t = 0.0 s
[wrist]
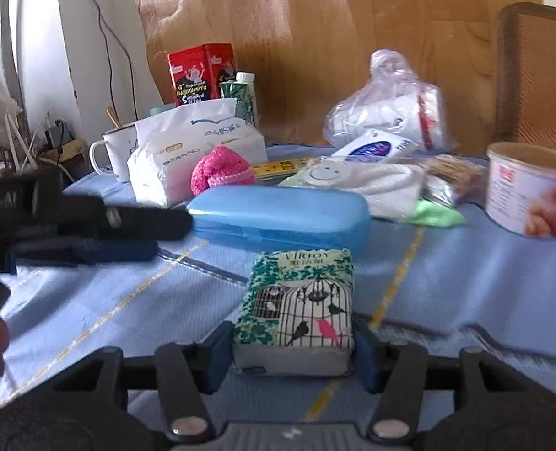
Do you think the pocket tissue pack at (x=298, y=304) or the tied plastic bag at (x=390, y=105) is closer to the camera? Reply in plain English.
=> Pretty sure it's the pocket tissue pack.
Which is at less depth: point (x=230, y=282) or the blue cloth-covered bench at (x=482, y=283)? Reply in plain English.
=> Closer: the blue cloth-covered bench at (x=482, y=283)
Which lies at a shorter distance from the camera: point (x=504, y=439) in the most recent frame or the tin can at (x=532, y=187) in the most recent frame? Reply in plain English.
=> It's point (x=504, y=439) in the most recent frame.
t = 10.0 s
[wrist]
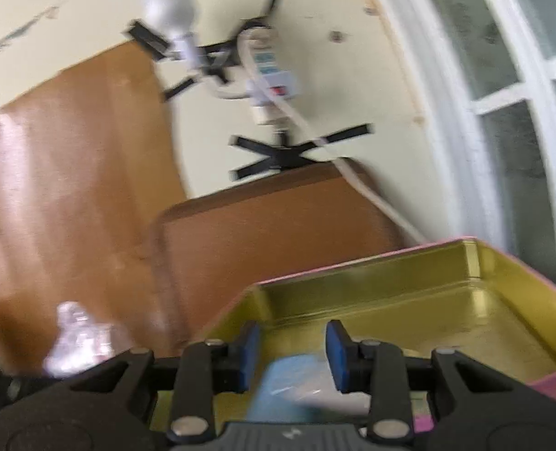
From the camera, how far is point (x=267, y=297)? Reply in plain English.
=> Its depth is about 44.8 centimetres.
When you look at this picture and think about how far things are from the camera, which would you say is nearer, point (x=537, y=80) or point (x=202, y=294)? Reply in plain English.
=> Point (x=537, y=80), I think.
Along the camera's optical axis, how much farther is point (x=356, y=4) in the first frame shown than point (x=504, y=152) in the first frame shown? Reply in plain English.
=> It's 20.8 centimetres farther away.
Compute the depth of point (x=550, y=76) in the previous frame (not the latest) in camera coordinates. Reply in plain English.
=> Maybe 30.5 centimetres.
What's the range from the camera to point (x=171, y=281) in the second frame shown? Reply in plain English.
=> The camera is 48.1 centimetres from point (x=171, y=281) in the second frame shown.
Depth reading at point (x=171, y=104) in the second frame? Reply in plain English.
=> Somewhere near 50.8 centimetres.
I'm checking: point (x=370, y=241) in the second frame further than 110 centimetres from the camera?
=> nope
